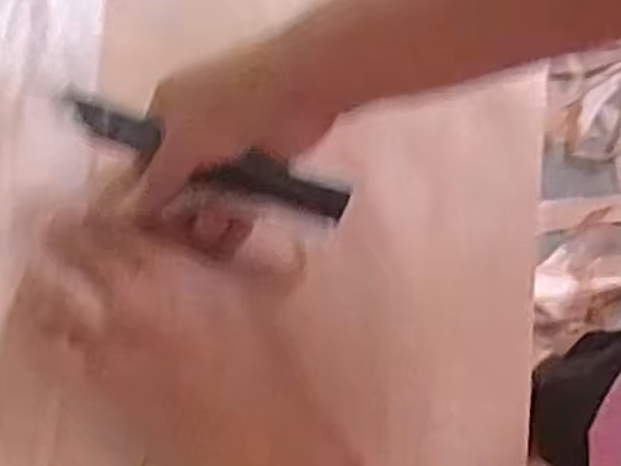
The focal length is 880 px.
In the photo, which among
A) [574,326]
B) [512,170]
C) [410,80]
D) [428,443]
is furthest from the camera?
[574,326]

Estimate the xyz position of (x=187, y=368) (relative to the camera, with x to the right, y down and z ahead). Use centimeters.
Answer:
(-5.4, 5.9, 38.6)

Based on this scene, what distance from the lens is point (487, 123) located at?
505mm

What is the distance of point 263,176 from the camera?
43.1cm

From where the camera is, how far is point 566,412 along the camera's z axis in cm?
113.4

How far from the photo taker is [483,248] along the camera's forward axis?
18.84 inches

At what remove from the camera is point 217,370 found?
38.5 centimetres

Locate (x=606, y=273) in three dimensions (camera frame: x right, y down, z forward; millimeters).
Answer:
(428, 56, 1337)

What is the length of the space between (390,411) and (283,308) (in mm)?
74

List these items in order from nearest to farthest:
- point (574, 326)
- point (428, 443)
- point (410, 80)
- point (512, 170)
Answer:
point (410, 80) → point (428, 443) → point (512, 170) → point (574, 326)

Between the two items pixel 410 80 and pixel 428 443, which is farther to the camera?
pixel 428 443

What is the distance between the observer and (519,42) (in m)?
0.375

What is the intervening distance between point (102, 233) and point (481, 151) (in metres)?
0.221

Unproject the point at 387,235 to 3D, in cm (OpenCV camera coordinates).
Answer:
(4.0, 0.1, 47.0)

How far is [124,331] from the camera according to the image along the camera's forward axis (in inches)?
15.45

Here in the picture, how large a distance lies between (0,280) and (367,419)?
0.200 metres

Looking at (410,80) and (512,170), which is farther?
(512,170)

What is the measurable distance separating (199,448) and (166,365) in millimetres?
38

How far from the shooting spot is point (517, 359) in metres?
0.465

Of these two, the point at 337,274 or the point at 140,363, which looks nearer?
the point at 140,363

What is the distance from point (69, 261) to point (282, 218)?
0.110 m

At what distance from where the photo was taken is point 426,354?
0.464m

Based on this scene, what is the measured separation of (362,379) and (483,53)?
0.584 feet
